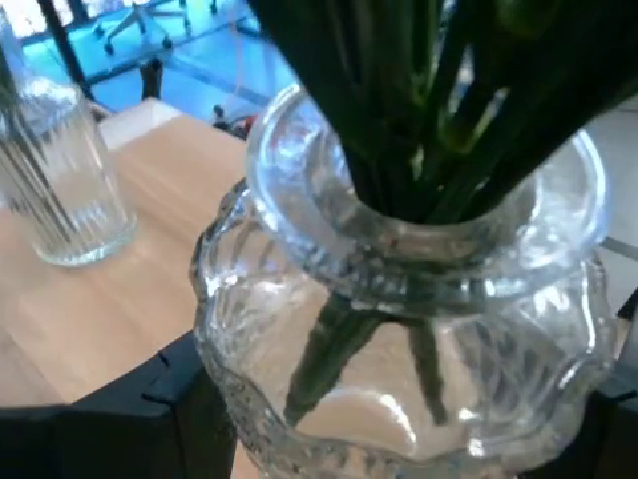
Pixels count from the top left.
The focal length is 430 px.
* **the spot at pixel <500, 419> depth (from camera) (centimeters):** 6
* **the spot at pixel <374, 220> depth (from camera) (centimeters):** 6
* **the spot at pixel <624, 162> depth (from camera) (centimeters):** 202
